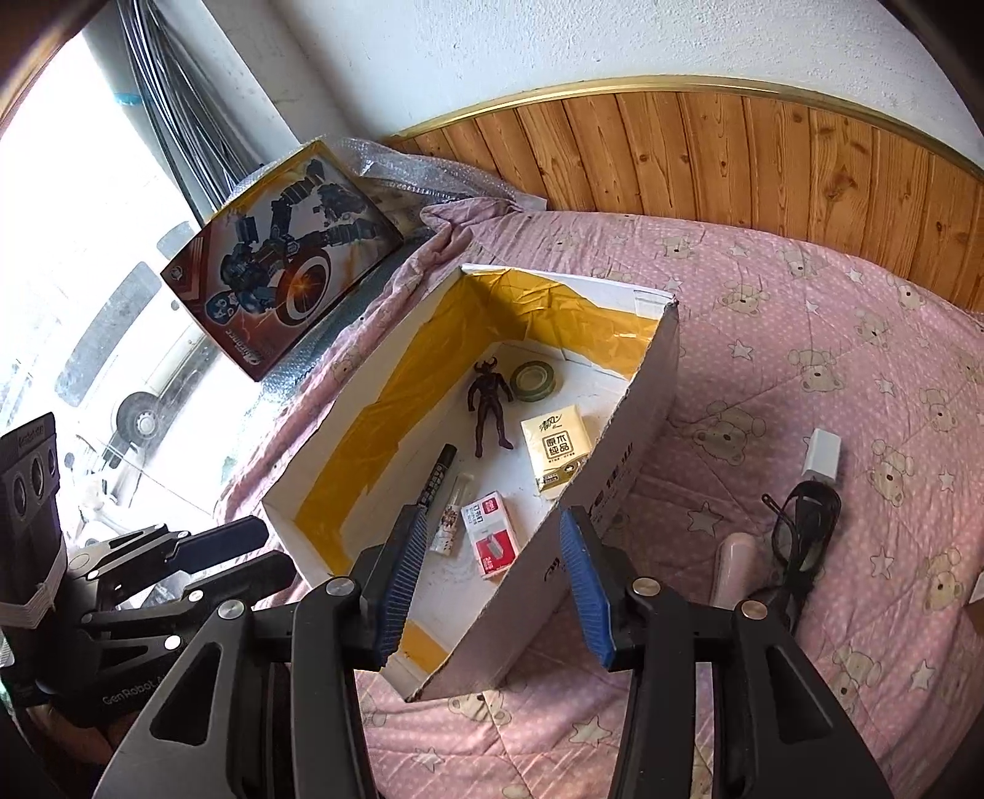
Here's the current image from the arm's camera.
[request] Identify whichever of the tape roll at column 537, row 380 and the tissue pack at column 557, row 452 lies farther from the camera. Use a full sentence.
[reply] Of the tape roll at column 537, row 380 and the tissue pack at column 557, row 452, the one sitting further away is the tape roll.
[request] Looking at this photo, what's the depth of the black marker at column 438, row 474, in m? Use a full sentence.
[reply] The depth of the black marker at column 438, row 474 is 0.363 metres.
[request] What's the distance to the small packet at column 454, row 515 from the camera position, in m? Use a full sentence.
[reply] The small packet at column 454, row 515 has a depth from the camera of 0.334 metres.
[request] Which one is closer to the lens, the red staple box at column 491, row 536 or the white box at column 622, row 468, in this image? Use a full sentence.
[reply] Between the red staple box at column 491, row 536 and the white box at column 622, row 468, the lens is nearest to the white box.
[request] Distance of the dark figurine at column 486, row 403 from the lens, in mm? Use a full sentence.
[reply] Along the camera's viewing axis, the dark figurine at column 486, row 403 is 394 millimetres out.
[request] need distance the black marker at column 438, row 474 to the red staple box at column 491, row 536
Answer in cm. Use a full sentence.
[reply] Measured in 3D, the distance from the black marker at column 438, row 474 to the red staple box at column 491, row 536 is 9.1 centimetres.
